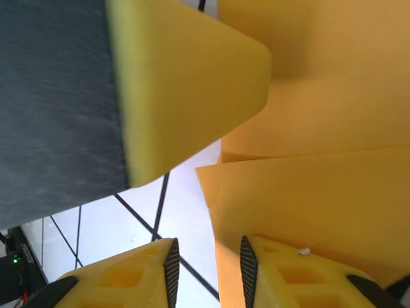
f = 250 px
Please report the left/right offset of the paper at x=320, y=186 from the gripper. Looks like 3.3 centimetres right.
